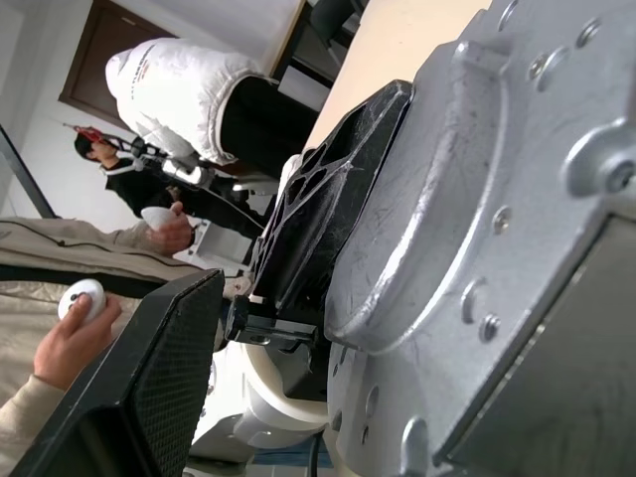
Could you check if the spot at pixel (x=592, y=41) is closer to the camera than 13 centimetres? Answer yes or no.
Yes.

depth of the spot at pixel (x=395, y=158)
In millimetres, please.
That's 77 millimetres.

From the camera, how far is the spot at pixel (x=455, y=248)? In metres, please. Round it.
The spot at pixel (x=455, y=248) sits about 0.07 metres away.

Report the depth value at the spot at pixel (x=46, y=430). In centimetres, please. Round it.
The spot at pixel (x=46, y=430) sits about 6 centimetres away.

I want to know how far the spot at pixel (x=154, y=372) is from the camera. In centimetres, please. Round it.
6 centimetres from the camera.

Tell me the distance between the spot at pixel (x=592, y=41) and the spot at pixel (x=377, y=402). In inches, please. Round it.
It comes to 3 inches.

